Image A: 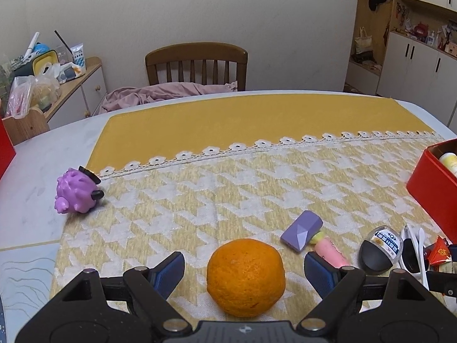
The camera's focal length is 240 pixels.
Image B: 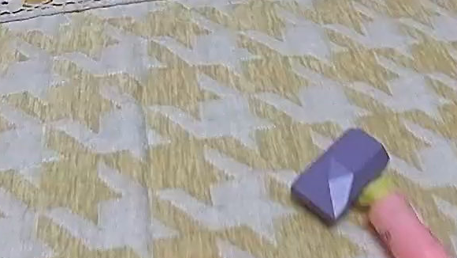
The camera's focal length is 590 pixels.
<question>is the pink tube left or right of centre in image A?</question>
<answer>Right.</answer>
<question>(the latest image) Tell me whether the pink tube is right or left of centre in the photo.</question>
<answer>Right.</answer>
